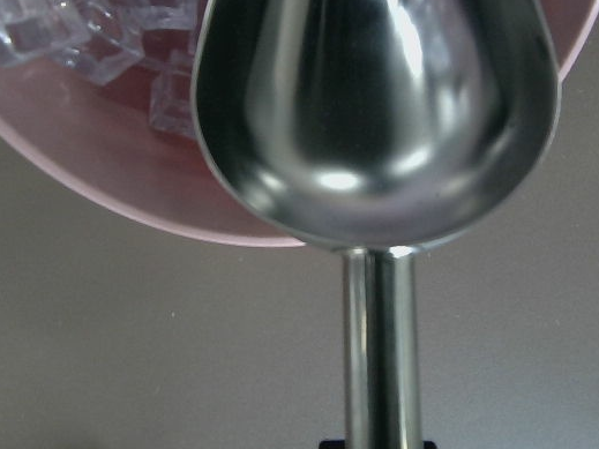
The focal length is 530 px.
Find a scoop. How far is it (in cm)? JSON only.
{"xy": [377, 91], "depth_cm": 12.1}
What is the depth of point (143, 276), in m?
0.25
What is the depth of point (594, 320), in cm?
28.8
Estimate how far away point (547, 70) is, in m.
0.14
